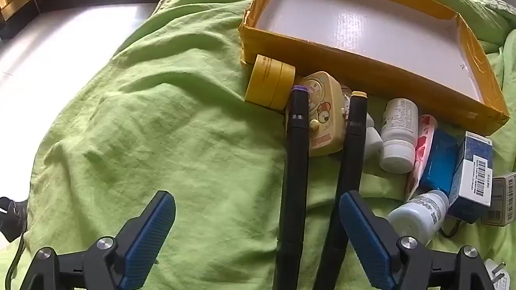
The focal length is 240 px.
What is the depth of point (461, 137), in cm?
18.8
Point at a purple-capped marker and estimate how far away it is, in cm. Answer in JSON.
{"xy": [291, 192], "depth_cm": 14.1}
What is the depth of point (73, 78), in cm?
91.2
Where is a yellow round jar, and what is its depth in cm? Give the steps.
Location: (270, 80)
Endpoints: (263, 106), (278, 61)
Size in pixels = √((278 - 263)² + (106 - 61)²) = 47 px
Actual size ≈ 3.8 cm
Depth = focal length × actual size / size in pixels = 240 × 3.8 / 47 = 19.4 cm
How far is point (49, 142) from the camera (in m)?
0.171
